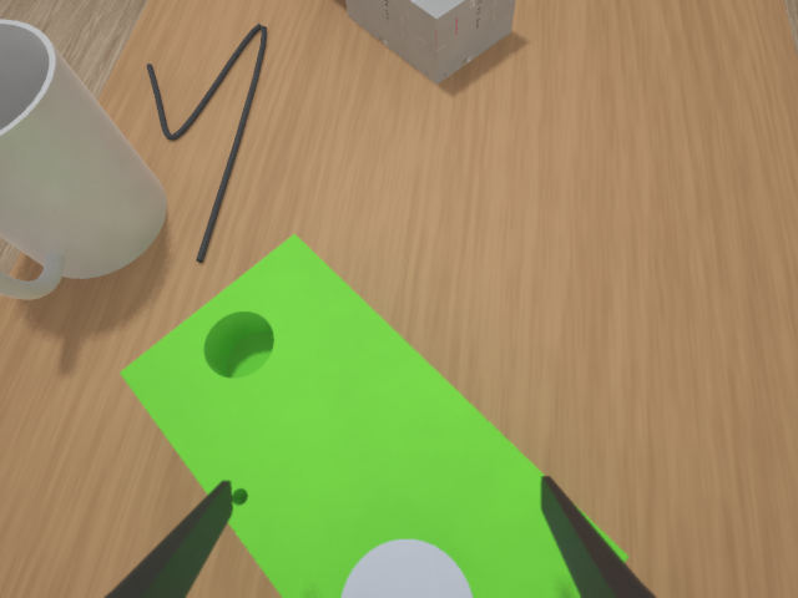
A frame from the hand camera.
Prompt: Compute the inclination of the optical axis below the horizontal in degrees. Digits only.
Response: 65

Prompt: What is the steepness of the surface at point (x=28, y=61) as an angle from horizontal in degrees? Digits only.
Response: 90

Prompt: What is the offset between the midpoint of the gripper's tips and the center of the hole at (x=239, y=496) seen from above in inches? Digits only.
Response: 2.7

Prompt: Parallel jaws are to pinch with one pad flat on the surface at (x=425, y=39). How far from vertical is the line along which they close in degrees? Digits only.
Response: 90

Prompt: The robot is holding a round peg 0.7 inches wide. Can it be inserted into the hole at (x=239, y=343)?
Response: Yes

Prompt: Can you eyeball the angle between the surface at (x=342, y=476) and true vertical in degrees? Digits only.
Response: 90

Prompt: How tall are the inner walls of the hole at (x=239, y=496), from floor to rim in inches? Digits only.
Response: 0.5

